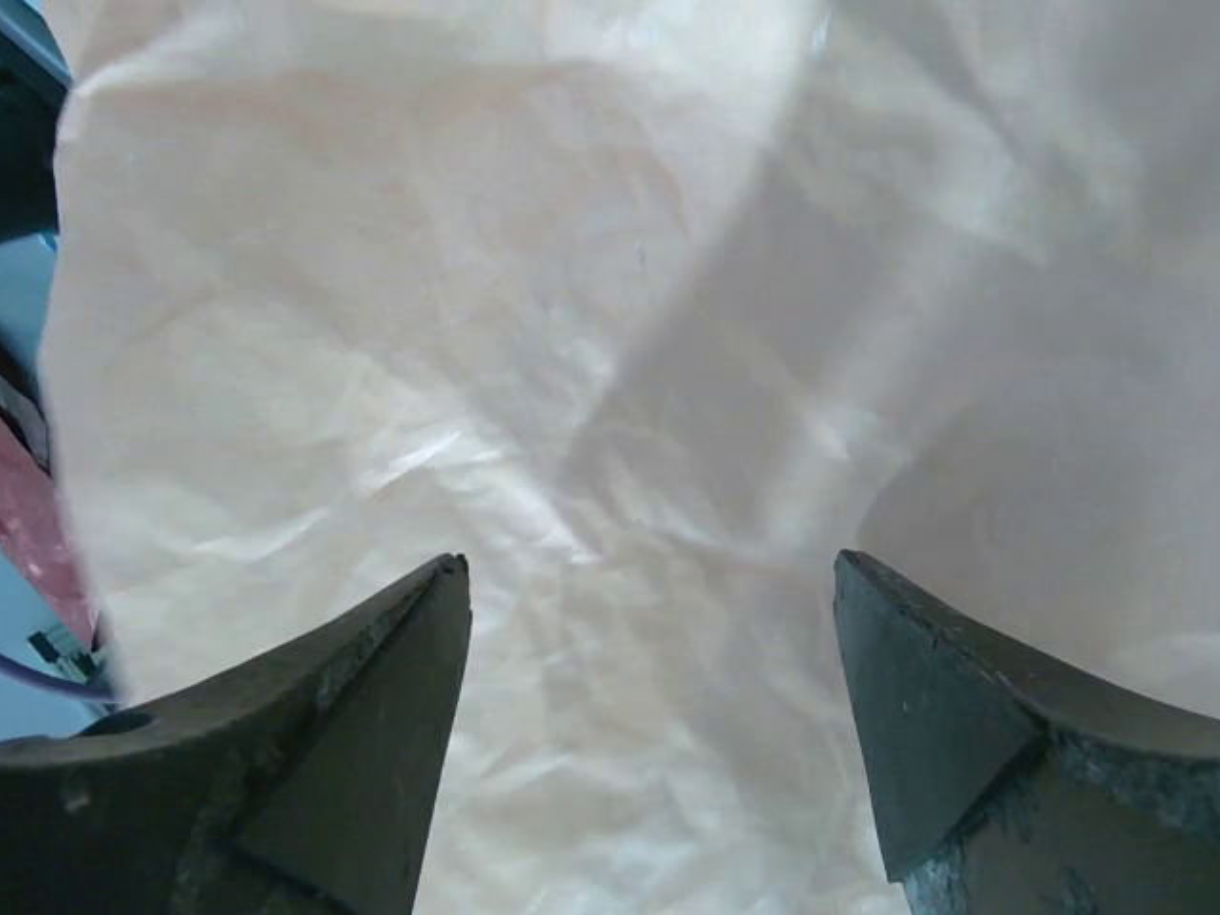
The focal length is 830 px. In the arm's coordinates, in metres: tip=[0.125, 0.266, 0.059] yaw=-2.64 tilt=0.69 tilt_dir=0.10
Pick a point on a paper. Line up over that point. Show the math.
Paper: at (639, 296)
Where the gripper would land: (790, 444)
Offset right in the picture ≈ -0.038 m
Offset up in the picture ≈ 0.027 m
Picture right, in the arm's axes = (cos(yaw), sin(yaw)) = (cos(-2.64), sin(-2.64)) = (-0.877, -0.481)
Picture up, in the arm's axes = (-sin(yaw), cos(yaw)) = (0.481, -0.877)
Move = offset right * picture right + offset up * picture up = -0.038 * (-0.877, -0.481) + 0.027 * (0.481, -0.877) = (0.046, -0.005) m
Target = tip + move = (0.125, 0.266) + (0.046, -0.005) = (0.171, 0.261) m
Length of the move = sqrt(0.046^2 + (-0.005)^2) = 0.046 m
Lined up already (within 0.02 m)? 0.046 >= 0.02, so no
